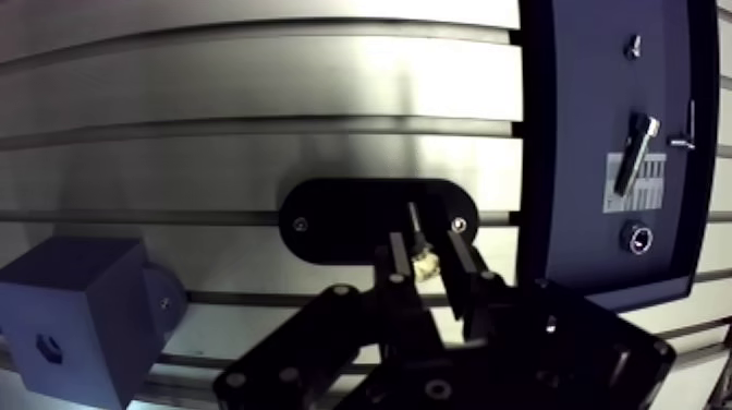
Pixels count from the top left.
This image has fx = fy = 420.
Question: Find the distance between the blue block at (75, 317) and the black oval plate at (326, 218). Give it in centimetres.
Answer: Around 13 centimetres.

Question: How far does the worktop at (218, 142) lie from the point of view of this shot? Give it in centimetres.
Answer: Around 21 centimetres.

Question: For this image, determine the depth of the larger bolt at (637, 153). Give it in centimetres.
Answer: Around 20 centimetres.

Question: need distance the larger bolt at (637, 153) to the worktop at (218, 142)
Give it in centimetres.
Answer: Around 23 centimetres.

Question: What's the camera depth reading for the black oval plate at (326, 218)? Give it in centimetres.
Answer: Around 21 centimetres.

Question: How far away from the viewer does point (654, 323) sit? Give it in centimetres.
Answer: Around 25 centimetres.

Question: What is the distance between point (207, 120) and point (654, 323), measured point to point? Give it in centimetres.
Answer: Around 34 centimetres.

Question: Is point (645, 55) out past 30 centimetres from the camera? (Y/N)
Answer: N.

